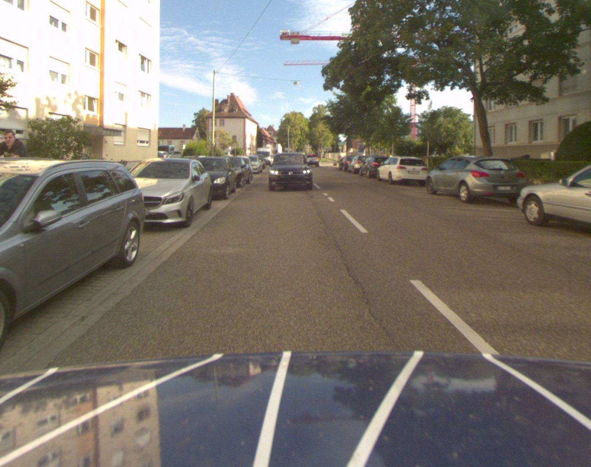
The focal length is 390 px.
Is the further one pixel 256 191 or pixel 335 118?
pixel 335 118

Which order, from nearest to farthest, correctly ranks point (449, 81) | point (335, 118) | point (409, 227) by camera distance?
1. point (409, 227)
2. point (449, 81)
3. point (335, 118)

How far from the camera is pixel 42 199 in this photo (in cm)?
370

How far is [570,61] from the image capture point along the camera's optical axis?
1962cm

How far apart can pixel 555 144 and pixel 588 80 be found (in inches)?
188

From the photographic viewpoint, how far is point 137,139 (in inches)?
1081

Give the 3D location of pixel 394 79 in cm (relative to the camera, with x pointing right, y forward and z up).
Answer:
(545, 2029, 838)

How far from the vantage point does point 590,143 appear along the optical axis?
16.9 meters

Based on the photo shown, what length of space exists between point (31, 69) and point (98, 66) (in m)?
6.49

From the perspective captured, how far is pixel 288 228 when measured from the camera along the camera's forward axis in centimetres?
926

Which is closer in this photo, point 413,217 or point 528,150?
point 413,217

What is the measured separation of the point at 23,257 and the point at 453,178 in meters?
12.5

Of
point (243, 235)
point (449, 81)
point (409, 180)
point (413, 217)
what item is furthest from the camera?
point (409, 180)

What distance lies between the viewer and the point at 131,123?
2622cm

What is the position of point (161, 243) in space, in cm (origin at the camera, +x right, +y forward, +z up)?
(-259, 761, -16)

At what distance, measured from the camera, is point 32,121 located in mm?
16831

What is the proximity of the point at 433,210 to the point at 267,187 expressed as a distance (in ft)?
30.7

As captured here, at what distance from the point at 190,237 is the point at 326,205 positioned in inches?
234

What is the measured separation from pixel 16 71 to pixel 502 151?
34.1 m

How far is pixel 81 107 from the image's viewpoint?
66.4ft

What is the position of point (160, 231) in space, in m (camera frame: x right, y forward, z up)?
(-2.87, 8.30, 0.08)

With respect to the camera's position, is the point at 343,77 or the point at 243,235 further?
the point at 343,77

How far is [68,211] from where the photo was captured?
403 cm
